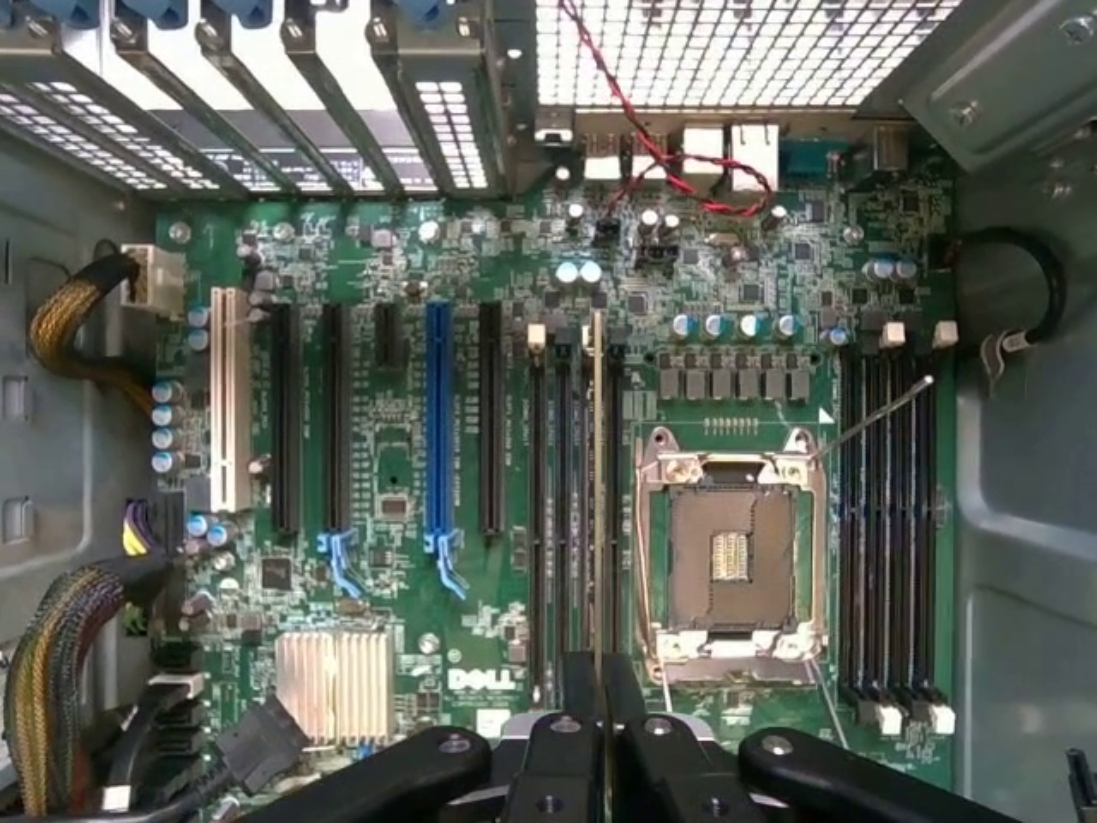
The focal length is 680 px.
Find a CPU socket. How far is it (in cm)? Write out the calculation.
Pixel: (727, 558)
Edge pixels: (730, 453), (730, 681)
Span in pixels = 681 - 453 = 228 px
True span ~ 8.9 cm
Depth = focal length * true span / span in pixels = 680 * 8.9 / 228 = 26.5 cm
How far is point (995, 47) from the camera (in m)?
0.181
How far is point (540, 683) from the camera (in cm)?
27.1
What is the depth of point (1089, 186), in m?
0.204
